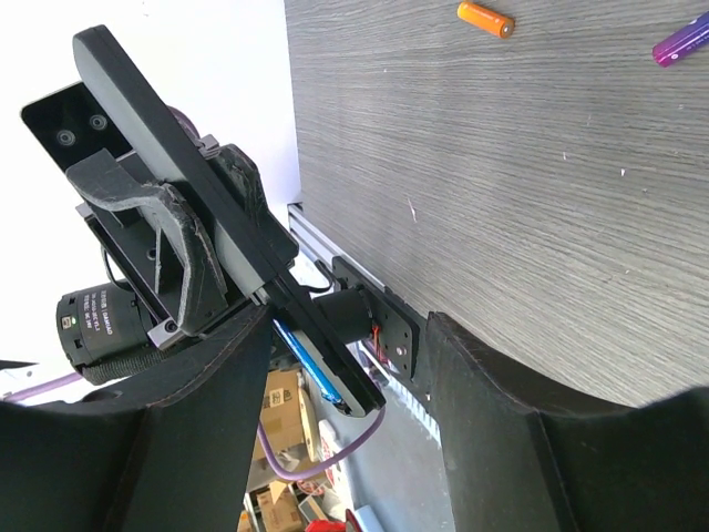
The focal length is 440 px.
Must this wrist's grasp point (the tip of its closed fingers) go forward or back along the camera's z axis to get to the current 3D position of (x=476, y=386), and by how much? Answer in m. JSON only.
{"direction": "back", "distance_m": 0.061}

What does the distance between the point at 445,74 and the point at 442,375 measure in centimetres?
25.3

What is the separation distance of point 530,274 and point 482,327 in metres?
0.073

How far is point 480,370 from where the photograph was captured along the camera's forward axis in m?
0.091

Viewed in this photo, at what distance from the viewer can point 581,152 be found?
0.225m

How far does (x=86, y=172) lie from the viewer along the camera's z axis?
198 millimetres

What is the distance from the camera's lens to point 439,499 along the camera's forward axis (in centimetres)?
46.4

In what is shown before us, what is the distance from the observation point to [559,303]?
26.0 cm

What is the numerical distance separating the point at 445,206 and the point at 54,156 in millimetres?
258

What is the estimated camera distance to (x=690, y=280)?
7.48 inches

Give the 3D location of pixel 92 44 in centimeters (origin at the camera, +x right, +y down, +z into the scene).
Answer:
(-7.7, -6.5, 12.6)

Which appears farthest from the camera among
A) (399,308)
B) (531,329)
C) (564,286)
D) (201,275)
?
(399,308)

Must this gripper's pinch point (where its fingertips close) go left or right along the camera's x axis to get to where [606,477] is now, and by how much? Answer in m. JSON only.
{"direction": "right", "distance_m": 0.032}

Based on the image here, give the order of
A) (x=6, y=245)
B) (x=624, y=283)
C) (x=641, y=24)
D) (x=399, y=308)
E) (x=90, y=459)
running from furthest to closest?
(x=6, y=245) > (x=399, y=308) > (x=624, y=283) > (x=641, y=24) > (x=90, y=459)

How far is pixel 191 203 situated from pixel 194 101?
546 mm

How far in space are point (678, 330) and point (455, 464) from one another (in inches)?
6.24

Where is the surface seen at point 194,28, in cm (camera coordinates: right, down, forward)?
(-21.6, -31.7, 57.3)

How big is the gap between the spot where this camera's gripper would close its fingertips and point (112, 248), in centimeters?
13.4

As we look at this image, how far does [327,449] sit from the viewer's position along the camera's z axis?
2.662ft

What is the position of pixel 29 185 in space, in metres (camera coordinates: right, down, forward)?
(-0.428, -0.105, 0.562)

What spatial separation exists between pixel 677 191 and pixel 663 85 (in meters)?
0.045

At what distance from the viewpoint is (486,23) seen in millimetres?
252

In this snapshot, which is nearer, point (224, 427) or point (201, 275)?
point (224, 427)

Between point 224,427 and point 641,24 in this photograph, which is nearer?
point 224,427

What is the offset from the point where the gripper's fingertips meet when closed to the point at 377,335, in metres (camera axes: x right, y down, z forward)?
(0.027, 0.061, 0.342)

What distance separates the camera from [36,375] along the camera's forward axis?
347 millimetres

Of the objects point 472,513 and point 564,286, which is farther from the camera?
point 564,286
